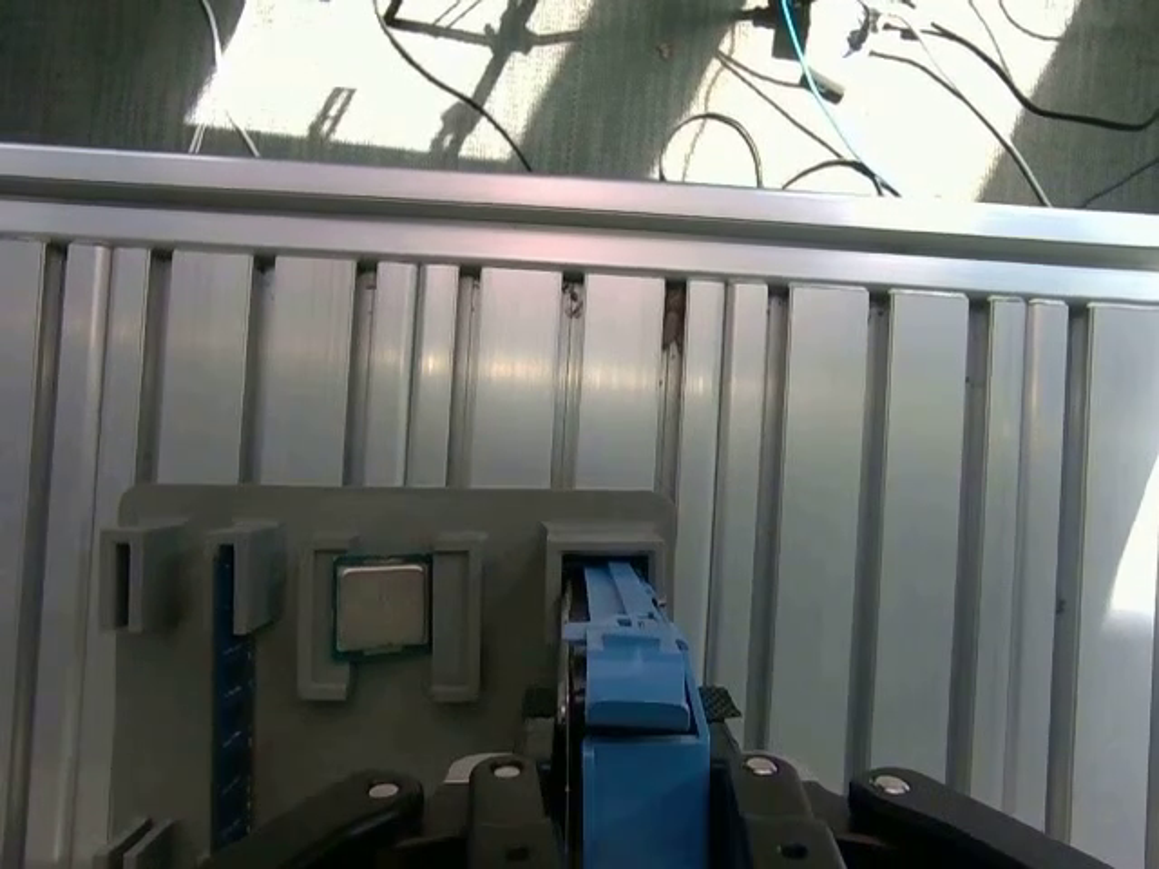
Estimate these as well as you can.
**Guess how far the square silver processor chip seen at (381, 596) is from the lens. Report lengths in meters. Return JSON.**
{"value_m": 0.255}

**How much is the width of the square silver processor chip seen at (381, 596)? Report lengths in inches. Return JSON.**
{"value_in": 1.2}

